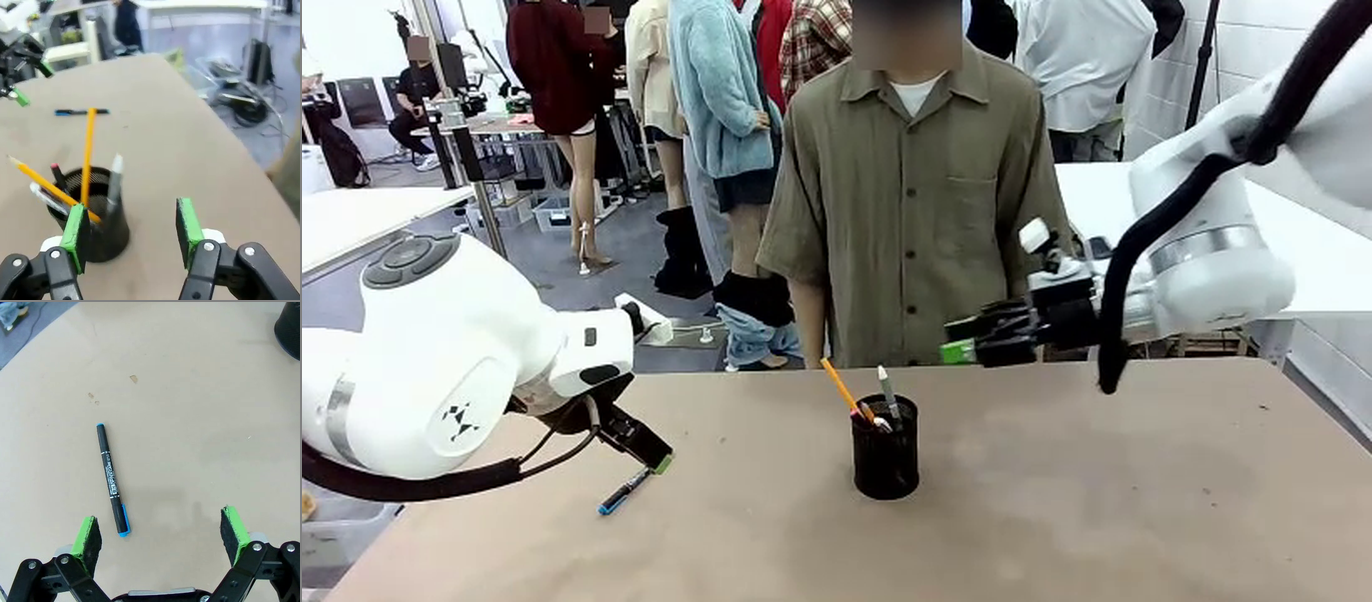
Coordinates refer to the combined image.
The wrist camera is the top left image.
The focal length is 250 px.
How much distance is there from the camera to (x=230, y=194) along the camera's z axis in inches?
14.21

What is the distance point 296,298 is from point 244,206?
0.293 metres

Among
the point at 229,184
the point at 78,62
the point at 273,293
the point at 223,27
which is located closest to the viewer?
the point at 273,293

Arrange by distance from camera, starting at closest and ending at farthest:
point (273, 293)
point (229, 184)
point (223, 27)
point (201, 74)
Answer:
1. point (273, 293)
2. point (229, 184)
3. point (201, 74)
4. point (223, 27)

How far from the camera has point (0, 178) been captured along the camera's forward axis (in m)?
0.405

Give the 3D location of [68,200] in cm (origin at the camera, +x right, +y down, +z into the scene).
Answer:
(-8.6, 5.4, 25.4)

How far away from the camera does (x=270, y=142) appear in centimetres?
171.1

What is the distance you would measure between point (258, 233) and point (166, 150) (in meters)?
0.209

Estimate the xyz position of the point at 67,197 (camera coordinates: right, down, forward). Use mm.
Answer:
(-88, 51, 256)

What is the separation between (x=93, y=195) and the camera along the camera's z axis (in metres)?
0.312

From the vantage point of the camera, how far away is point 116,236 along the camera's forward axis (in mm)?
275

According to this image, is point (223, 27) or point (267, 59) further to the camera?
point (223, 27)

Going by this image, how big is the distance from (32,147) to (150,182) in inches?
10.08

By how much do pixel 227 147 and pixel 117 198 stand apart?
0.255 meters

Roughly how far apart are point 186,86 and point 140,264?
17.57 inches

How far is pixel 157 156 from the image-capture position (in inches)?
16.79

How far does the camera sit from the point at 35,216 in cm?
34.3

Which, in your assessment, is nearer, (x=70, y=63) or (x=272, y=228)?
(x=272, y=228)

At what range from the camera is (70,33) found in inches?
114.69

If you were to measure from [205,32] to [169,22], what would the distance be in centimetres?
58.4

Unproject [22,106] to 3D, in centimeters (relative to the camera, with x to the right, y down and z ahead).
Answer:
(-22.7, -8.1, 40.7)

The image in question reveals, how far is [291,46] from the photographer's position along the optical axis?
10.720ft

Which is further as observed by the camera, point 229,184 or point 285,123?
point 285,123
